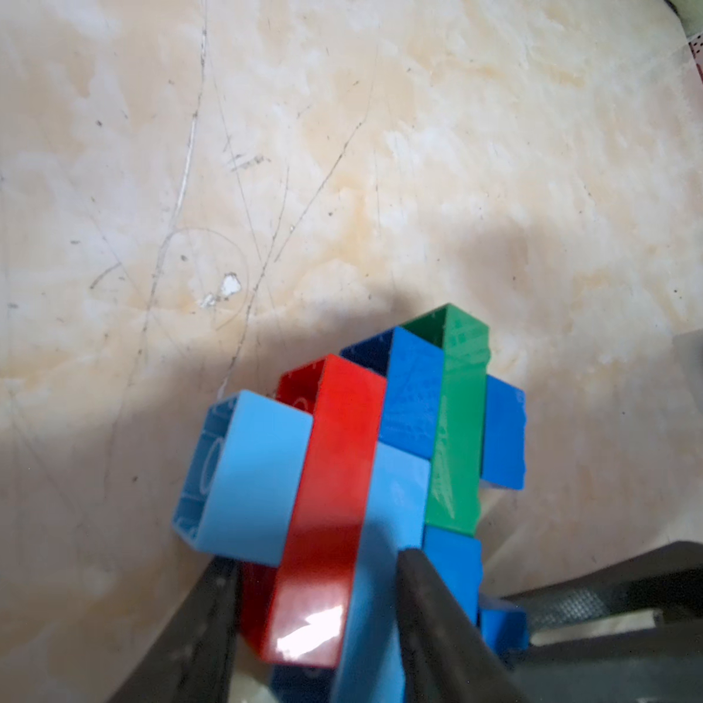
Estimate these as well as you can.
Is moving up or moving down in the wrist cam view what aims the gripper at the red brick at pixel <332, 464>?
up
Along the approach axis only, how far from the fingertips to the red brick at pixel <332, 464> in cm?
0.9
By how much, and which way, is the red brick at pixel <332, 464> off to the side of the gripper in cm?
right by 0.4
